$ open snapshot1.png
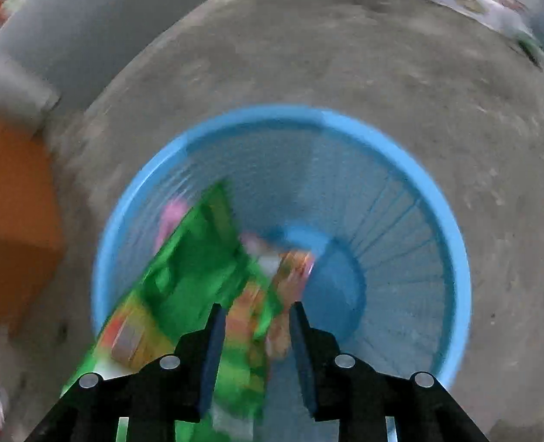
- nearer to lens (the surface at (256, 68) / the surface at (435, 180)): the surface at (435, 180)
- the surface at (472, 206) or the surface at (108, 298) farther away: the surface at (472, 206)
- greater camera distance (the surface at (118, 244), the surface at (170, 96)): the surface at (170, 96)
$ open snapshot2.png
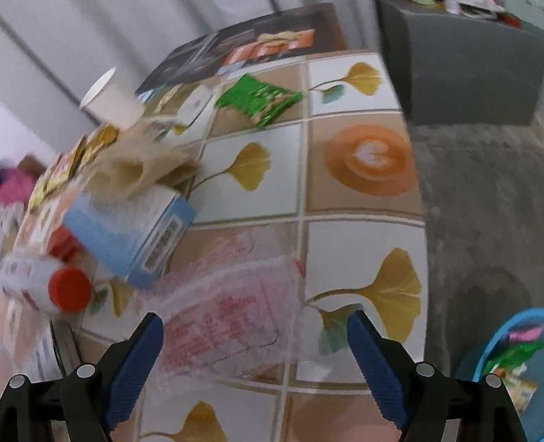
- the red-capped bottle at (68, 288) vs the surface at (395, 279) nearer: the surface at (395, 279)
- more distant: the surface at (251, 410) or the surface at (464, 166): the surface at (464, 166)
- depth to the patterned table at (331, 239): 0.147 metres
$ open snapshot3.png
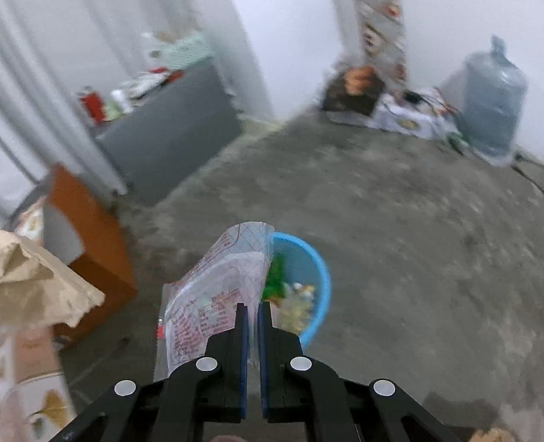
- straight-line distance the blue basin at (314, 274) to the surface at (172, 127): 0.813 metres
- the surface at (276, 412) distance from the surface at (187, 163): 1.114 metres
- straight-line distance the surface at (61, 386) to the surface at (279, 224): 0.700 metres
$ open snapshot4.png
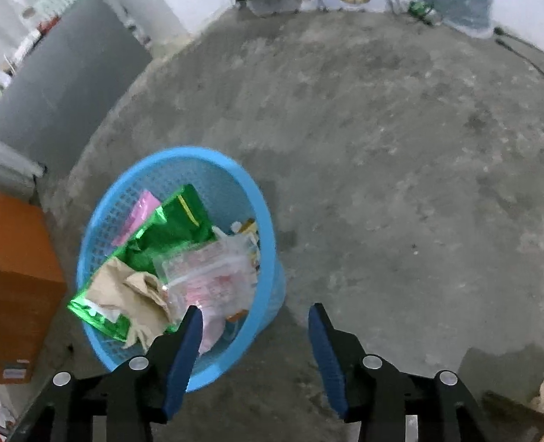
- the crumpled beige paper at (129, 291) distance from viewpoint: 0.241 metres
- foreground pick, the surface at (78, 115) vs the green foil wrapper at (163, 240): the green foil wrapper at (163, 240)
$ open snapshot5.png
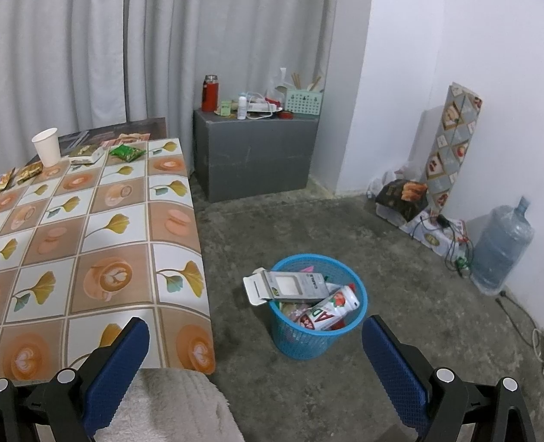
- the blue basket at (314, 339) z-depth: 0.539 metres
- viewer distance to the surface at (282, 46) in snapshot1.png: 0.481 metres
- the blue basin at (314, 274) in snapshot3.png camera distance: 0.473 metres
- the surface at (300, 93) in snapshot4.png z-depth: 0.527 metres
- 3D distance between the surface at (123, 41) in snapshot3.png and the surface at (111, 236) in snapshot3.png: 0.897 metres
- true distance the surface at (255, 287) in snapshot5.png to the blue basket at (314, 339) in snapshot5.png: 0.177 metres
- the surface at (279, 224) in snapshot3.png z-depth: 0.807 metres
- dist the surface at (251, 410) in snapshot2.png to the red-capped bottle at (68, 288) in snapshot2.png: 0.172 metres
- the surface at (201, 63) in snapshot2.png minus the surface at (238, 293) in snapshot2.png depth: 0.374 metres
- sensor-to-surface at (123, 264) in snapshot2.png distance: 0.152 metres
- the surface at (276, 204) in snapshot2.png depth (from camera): 0.173 metres
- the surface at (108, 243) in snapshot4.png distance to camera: 0.284 metres
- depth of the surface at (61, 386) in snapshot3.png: 0.181 metres
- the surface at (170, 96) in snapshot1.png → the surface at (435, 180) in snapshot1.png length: 0.541 metres
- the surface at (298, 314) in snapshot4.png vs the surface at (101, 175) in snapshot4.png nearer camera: the surface at (298, 314) in snapshot4.png
